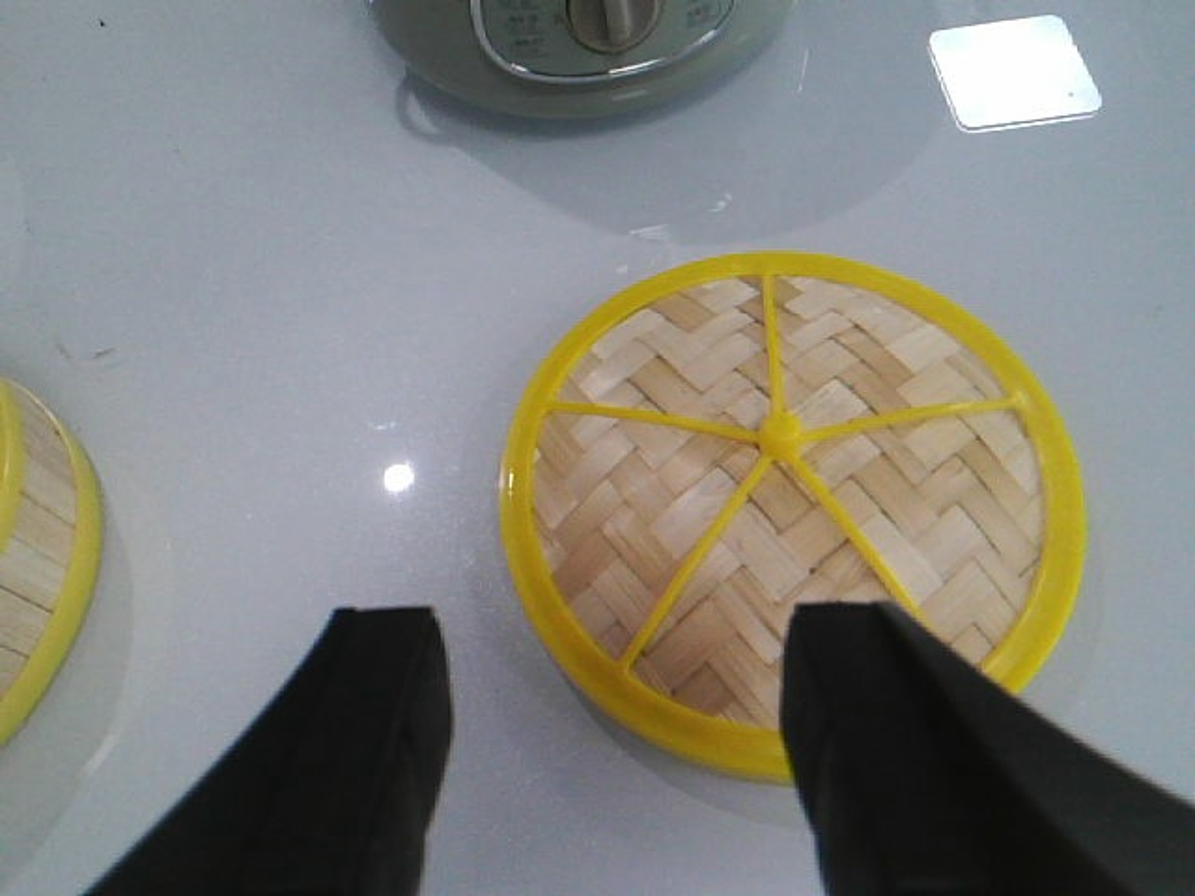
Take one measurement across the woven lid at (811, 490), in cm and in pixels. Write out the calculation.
True span ~ 21.6 cm
Endpoints: (526, 603), (1045, 399)
Apparent span = sqrt((1045 - 526)**2 + (603 - 399)**2) = 558 px
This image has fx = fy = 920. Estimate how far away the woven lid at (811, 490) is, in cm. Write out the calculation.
Distance = focal length * true span / apparent span = 920 * 21.6 / 558 = 35.6 cm
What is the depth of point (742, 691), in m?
0.31
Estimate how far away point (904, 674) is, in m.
0.10
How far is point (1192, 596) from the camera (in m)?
0.34
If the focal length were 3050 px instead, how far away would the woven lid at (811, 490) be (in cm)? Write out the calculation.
Distance = focal length * true span / apparent span = 3050 * 21.6 / 558 = 118.1 cm
